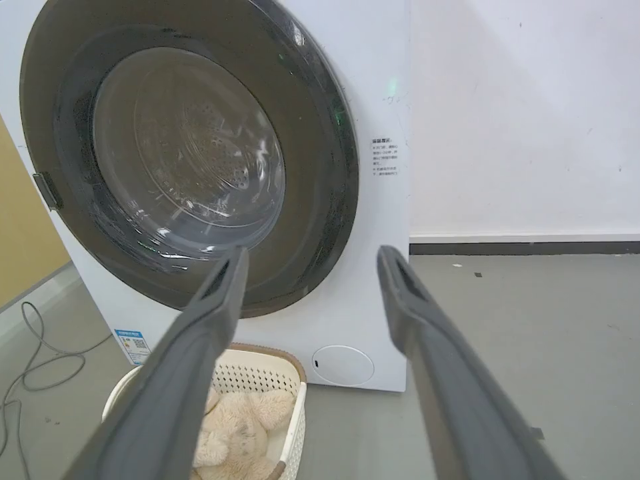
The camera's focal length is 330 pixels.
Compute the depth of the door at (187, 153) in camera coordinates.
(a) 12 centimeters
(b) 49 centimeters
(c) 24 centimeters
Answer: (b) 49 centimeters
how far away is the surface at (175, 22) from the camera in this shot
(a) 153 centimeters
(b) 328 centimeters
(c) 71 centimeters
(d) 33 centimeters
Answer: (d) 33 centimeters
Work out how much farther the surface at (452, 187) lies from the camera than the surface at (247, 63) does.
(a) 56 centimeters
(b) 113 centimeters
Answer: (a) 56 centimeters
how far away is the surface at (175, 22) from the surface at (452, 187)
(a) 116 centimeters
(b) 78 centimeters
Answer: (b) 78 centimeters
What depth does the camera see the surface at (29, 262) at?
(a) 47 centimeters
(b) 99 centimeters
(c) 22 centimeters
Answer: (b) 99 centimeters
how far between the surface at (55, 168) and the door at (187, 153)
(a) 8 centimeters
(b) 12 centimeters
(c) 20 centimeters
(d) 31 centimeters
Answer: (c) 20 centimeters
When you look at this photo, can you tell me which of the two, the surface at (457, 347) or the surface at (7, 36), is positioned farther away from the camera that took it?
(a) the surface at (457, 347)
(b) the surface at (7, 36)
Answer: (b) the surface at (7, 36)
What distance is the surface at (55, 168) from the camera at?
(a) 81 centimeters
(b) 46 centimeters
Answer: (b) 46 centimeters
